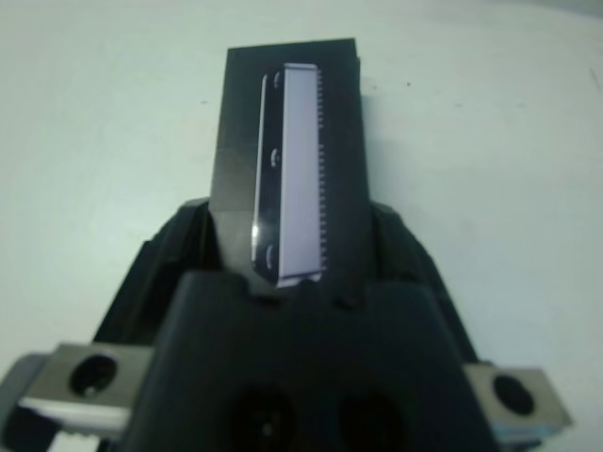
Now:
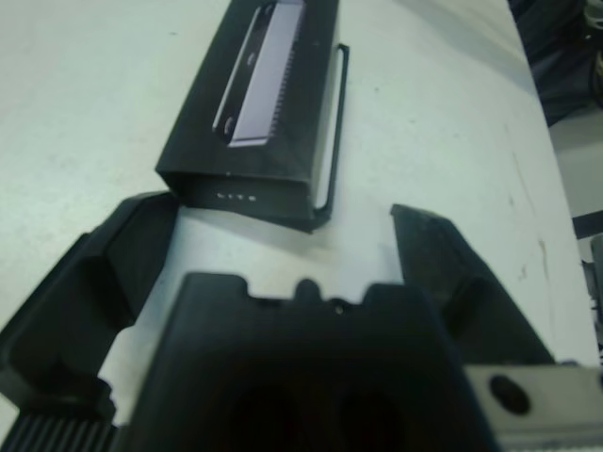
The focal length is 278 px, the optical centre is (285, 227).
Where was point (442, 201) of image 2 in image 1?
[514, 195]
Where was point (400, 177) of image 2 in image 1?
[451, 180]
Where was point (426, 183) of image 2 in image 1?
[488, 178]
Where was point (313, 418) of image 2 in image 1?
on the gripper
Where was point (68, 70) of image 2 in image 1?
[136, 170]
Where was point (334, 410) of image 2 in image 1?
on the gripper
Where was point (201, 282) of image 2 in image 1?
on the gripper
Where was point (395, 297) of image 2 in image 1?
on the gripper
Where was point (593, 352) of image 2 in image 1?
out of view
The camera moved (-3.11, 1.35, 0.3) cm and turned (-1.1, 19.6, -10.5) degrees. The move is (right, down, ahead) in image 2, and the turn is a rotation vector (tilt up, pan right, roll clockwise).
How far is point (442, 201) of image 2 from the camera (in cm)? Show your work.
Same point in image 1: (514, 195)
Lens distortion: small
With the camera's turn undone = (514, 195) rotated by (1.1, -19.6, 10.5) degrees = (388, 223)
Parallax in x = 388 - 442 = -54 px
Pixels from centre = 388 - 285 = 103 px
Depth = (focal length · move right - pixels from centre · move ahead) / parallax = (278 · (-3.11) - 103 · 0.3) / (-54) = (-864.58 - 30.9) / (-54) = -895.48 / (-54) = 16.6 cm
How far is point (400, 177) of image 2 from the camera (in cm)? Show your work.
Same point in image 1: (451, 180)
Lens distortion: small
With the camera's turn undone = (451, 180) rotated by (1.1, -19.6, 10.5) degrees = (346, 200)
Parallax in x = 346 - 400 = -54 px
Pixels from centre = 346 - 285 = 61 px
Depth = (focal length · move right - pixels from centre · move ahead) / parallax = (278 · (-3.11) - 61 · 0.3) / (-54) = (-864.58 - 18.3) / (-54) = -882.88 / (-54) = 16.3 cm
